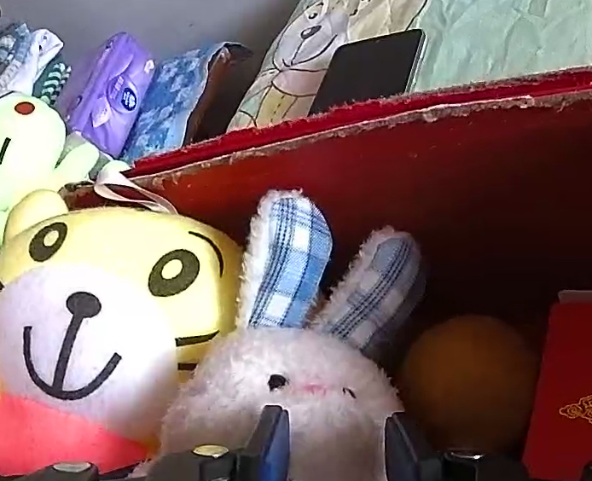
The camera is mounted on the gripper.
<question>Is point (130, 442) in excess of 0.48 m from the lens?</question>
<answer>no</answer>
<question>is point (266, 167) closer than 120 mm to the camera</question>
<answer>no</answer>
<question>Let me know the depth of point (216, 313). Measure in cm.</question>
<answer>roughly 22.1 cm</answer>
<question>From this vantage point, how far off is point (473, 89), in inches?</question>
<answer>roughly 6.9 in</answer>
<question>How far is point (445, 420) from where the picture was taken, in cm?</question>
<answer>roughly 20.7 cm</answer>
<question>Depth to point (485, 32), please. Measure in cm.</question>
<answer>roughly 40.2 cm</answer>
